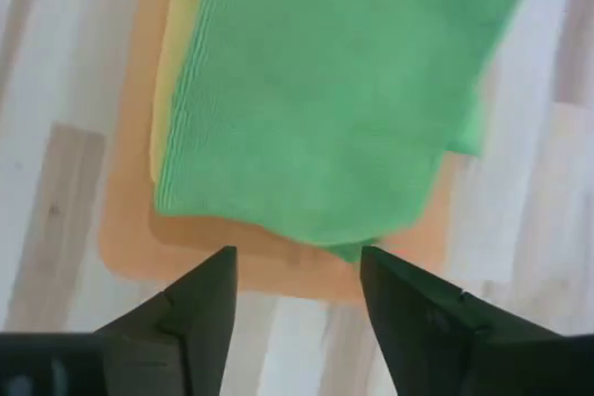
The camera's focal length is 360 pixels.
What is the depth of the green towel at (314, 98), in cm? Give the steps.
Real size ≈ 14.4 cm
Edge pixels: (182, 72), (463, 129)
Size in pixels = √((463 - 182)² + (129 - 72)²) = 287 px
Distance from the camera = focal length × real size / size in pixels = 360 × 14.4 / 287 = 18.1 cm
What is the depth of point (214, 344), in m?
0.089
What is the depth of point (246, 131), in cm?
18.6
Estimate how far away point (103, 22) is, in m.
0.245
